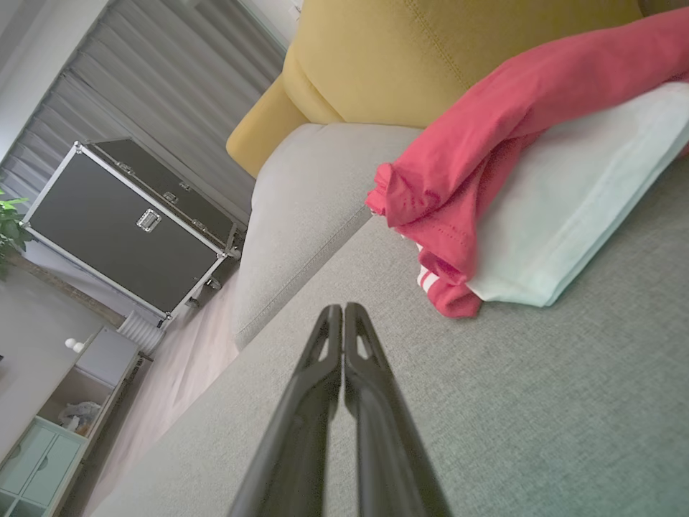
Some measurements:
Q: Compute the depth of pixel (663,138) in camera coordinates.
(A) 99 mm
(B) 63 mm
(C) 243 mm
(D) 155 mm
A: (D)
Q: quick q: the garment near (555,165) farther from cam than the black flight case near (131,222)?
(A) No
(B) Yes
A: (A)
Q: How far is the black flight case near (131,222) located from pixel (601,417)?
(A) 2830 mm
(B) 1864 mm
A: (A)
